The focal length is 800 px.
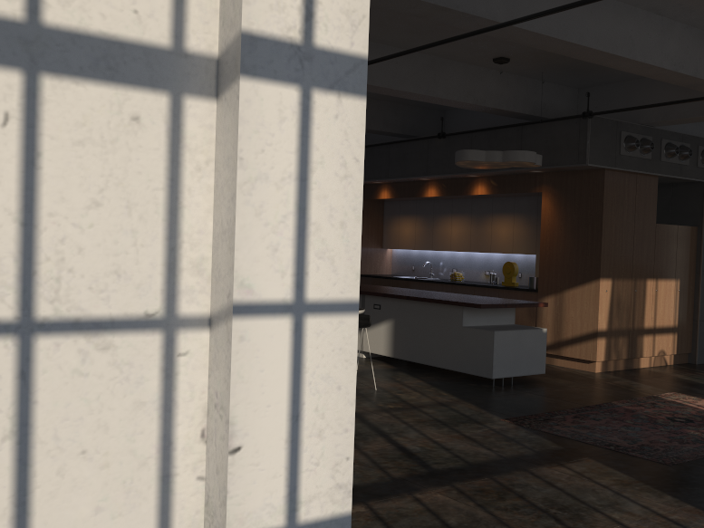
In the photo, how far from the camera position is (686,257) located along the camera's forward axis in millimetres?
11571

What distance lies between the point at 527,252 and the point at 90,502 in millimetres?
10768

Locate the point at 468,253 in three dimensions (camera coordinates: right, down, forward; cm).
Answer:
(201, -19, 1368)

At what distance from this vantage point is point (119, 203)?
206 cm

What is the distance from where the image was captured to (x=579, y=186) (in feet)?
35.3

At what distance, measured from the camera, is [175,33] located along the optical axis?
213cm

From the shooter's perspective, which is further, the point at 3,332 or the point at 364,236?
the point at 364,236

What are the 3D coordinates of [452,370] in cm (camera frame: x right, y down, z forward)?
(131, 139, 1036)

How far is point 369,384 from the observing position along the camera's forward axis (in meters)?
9.16

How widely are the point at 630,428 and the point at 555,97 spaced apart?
5.62 meters

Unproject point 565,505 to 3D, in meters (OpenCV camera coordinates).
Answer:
(1.34, 1.52, 4.96)

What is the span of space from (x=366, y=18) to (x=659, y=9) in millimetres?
6330

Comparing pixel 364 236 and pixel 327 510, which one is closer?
pixel 327 510

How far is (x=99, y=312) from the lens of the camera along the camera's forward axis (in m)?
2.05

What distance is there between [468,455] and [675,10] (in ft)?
15.6

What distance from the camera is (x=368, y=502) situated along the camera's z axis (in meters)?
4.95

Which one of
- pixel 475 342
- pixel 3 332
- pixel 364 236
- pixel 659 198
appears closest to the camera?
pixel 3 332

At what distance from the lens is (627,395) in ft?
29.3

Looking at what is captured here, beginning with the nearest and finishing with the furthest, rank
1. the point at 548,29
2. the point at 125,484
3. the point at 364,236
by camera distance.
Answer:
the point at 125,484 < the point at 548,29 < the point at 364,236

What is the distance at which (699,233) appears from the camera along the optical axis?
11689 millimetres

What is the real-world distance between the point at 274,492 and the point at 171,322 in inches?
21.3

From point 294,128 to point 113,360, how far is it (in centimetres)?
77

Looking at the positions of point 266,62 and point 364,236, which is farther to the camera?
point 364,236
